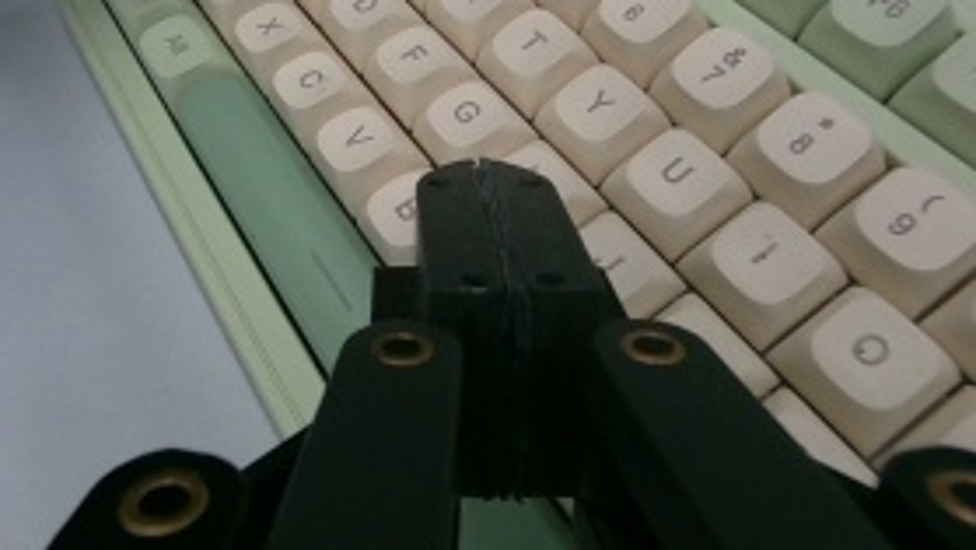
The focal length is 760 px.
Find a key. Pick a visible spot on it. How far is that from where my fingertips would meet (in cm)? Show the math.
Where the fingertips would meet: at (471, 219), depth ~ 11.2 cm
Key: at (858, 359), depth ~ 10.5 cm
Forward = object depth - fingertip depth = 10.5 - 11.2 = -0.7 cm
Right of the fingertips ~ 5.3 cm
Down from the fingertips ~ 1.9 cm
Distance = sqrt(forward**2 + right**2 + down**2) = sqrt((-0.7)**2 + 5.3**2 + 1.9**2) = 5.7 cm
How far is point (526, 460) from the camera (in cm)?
7.4
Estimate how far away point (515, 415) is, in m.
0.073
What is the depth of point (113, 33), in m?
0.183
